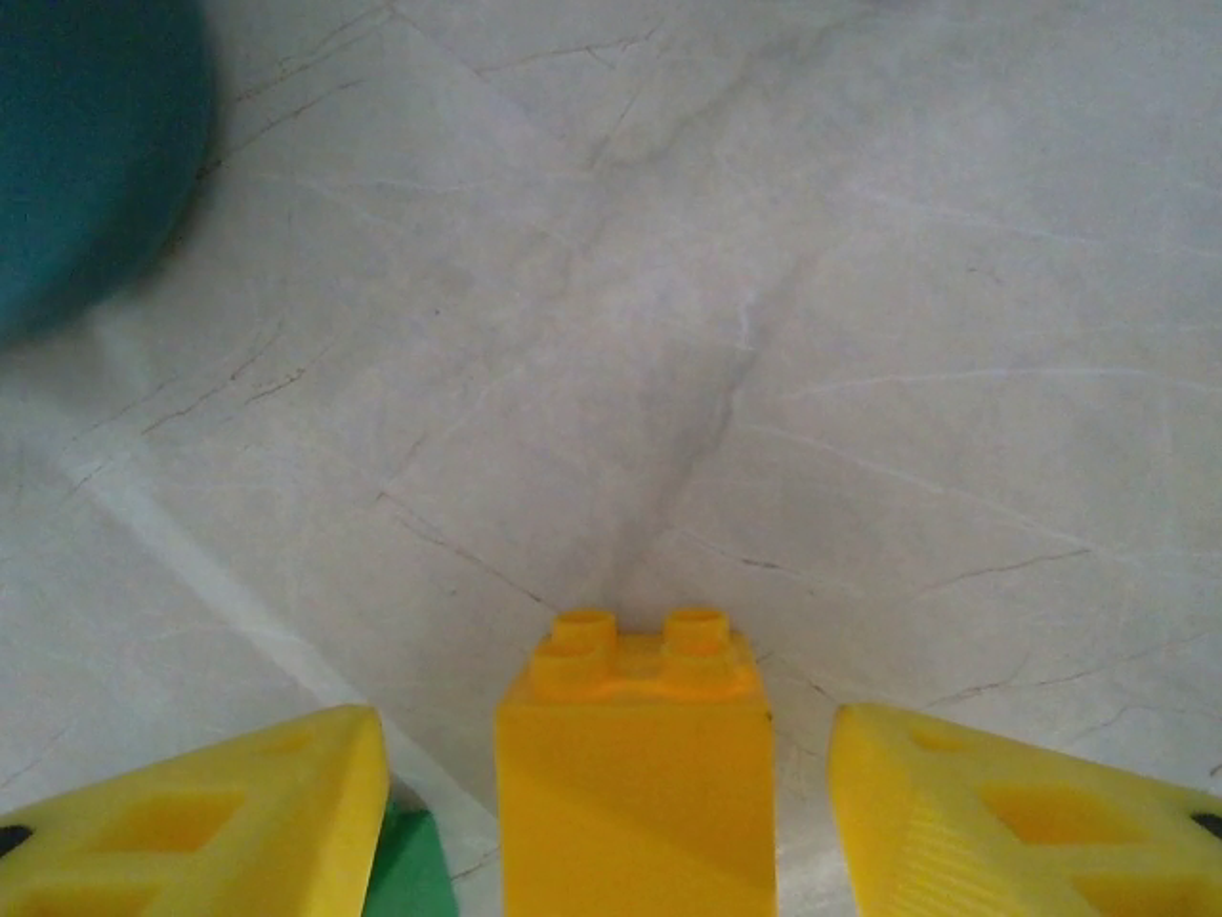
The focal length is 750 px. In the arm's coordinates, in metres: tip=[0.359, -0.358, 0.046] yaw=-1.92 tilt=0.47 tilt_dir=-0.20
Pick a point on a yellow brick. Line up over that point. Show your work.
Yellow brick: pixel (636, 765)
Going straight down, the gripper lands at: (606, 744)
Gap right in the picture ≈ 0.004 m
Gap up in the picture ≈ 0.000 m
Picture right, in the arm's axes = (cos(yaw), sin(yaw)) = (cos(-1.92), sin(-1.92)) = (-0.342, -0.940)
Picture up, in the arm's axes = (-sin(yaw), cos(yaw)) = (0.940, -0.342)
Move = gap right × picture right + gap up × picture up = 0.004 × (-0.342, -0.940) + 0.000 × (0.940, -0.342) = (-0.001, -0.004) m
New position = tip + move = (0.359, -0.358) + (-0.001, -0.004) = (0.358, -0.362) m
Length of the move = √((-0.001)² + (-0.004)²) = 0.004 m
Lined up to begin with (within 0.02 m)? 0.004 < 0.02, so yes
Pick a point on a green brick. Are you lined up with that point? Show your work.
Green brick: pixel (411, 868)
Going straight down, the gripper lands at: (606, 744)
Gap right in the picture ≈ -0.029 m
Gap up in the picture ≈ -0.025 m
Picture right, in the arm's axes = (cos(yaw), sin(yaw)) = (cos(-1.92), sin(-1.92)) = (-0.342, -0.940)
Picture up, in the arm's axes = (-sin(yaw), cos(yaw)) = (0.940, -0.342)
Move = gap right × picture right + gap up × picture up = -0.029 × (-0.342, -0.940) + (-0.025) × (0.940, -0.342) = (-0.014, 0.036) m
New position = tip + move = (0.359, -0.358) + (-0.014, 0.036) = (0.345, -0.322) m
Length of the move = √((-0.014)² + 0.036²) = 0.039 m
Lined up (within 0.02 m)? 0.039 ≥ 0.02, so no
